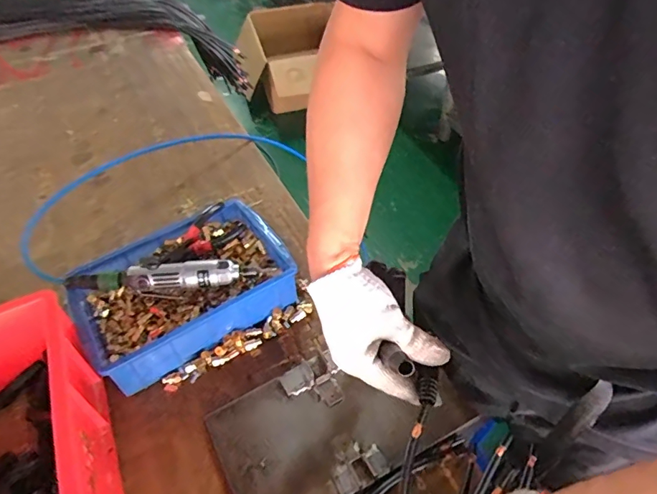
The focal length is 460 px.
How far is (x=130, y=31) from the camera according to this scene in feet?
4.786

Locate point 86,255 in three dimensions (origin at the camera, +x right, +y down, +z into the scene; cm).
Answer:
(-42.9, 1.5, 82.4)

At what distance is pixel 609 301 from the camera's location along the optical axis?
1.036ft

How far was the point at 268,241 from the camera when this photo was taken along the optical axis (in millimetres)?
700

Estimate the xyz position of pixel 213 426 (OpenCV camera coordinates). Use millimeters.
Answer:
(-141, 219, 570)

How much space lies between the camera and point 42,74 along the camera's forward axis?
1383 millimetres

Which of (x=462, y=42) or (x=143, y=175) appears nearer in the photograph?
(x=462, y=42)

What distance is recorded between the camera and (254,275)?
2.213 ft

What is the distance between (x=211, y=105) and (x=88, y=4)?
85.3 cm

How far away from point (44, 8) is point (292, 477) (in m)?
1.794

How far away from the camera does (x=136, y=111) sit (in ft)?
3.755

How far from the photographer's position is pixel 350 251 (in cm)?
44.6

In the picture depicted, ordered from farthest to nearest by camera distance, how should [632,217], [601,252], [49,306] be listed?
[49,306] → [601,252] → [632,217]

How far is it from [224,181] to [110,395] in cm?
46.2

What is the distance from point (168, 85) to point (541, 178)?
122.4cm

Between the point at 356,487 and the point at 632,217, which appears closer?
the point at 632,217

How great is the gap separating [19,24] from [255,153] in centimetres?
115.6

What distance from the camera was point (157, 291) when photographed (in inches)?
26.22

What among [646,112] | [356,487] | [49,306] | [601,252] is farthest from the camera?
[49,306]

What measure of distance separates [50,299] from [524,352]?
0.565 m

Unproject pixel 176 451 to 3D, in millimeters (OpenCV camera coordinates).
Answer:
(-188, 253, 575)

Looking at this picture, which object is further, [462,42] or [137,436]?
[137,436]

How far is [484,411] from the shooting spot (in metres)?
0.658
